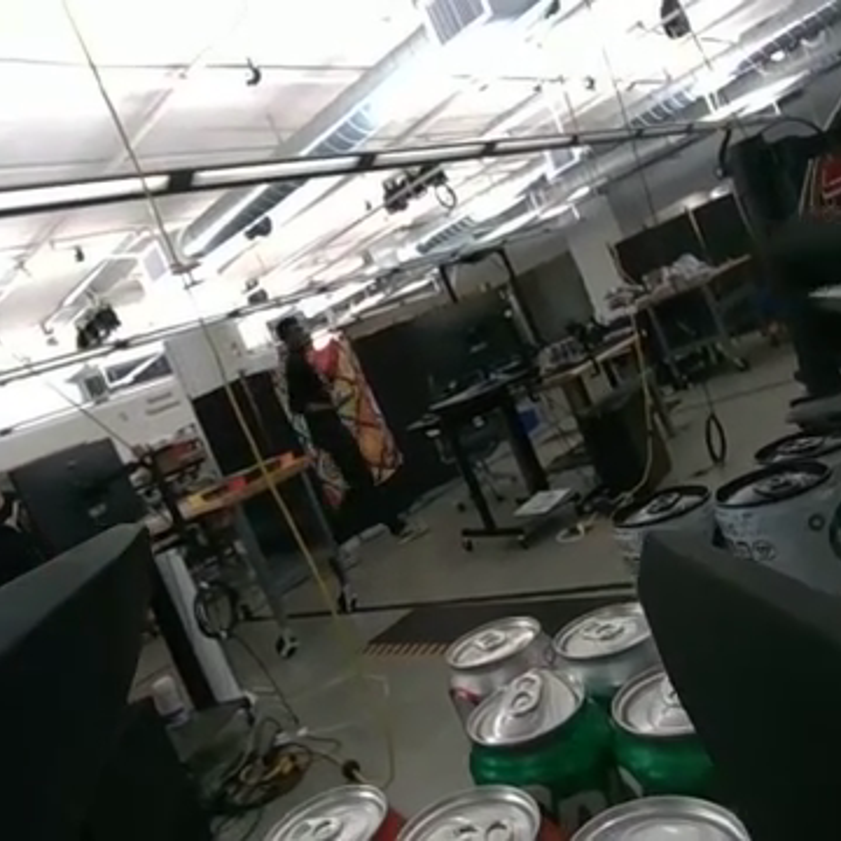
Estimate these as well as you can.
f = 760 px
(1) How far forward, along the gripper's axis, is the green can at column 538, row 732 from the tips of the jaws in cm? Return JSON.
Solution: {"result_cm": 14.2}
(2) If I wanted my jaws lined up with the silver-topped can at column 786, row 517, how far would I slide sideways in cm? Return JSON. Positive means right.
Solution: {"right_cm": 19.7}
(3) State whether the silver can at column 501, row 650 appears left or right of the gripper. Return JSON.
Solution: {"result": "right"}
(4) Horizontal alignment with the green can at column 538, row 732 requires moving which way, left or right? Return JSON.
Solution: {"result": "right"}
(5) fingertips to the silver-topped can at column 786, row 517, forward component along the gripper's pointing direction only in cm? Return JSON.
Solution: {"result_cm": 21.2}
(6) Tell me whether the jaws would still fall short of the silver can at column 501, row 650 once pushed 9.8cm along their axis. Return JSON.
Solution: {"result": true}
